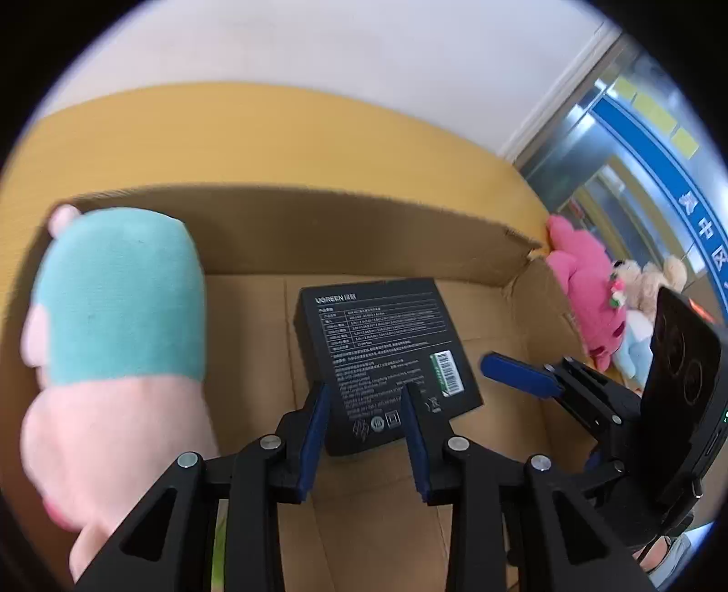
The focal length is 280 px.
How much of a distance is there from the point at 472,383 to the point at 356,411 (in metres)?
0.082

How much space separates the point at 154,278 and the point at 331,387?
97mm

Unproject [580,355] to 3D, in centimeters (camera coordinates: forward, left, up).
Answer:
(20.8, -20.6, -3.9)

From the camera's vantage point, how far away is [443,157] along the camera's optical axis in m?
0.466

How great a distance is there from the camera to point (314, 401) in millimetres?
101

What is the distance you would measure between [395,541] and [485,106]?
830 mm

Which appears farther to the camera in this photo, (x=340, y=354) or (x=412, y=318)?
(x=412, y=318)

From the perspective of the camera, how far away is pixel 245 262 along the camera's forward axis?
0.595 feet

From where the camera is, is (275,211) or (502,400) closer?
(275,211)

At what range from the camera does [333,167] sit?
0.315 meters

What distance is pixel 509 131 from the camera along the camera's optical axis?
0.591 m

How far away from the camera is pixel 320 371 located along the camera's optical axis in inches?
5.42

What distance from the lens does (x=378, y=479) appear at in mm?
162

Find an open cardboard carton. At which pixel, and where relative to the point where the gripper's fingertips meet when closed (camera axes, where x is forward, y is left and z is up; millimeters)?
(341, 228), offset (47, 15, 91)

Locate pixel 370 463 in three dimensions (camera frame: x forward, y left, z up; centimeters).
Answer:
(16.6, -0.3, -9.7)

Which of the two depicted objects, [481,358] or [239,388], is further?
[481,358]

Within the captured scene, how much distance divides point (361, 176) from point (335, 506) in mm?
344

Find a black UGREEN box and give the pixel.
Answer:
(387, 360)

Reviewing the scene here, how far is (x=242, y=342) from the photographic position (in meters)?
0.170
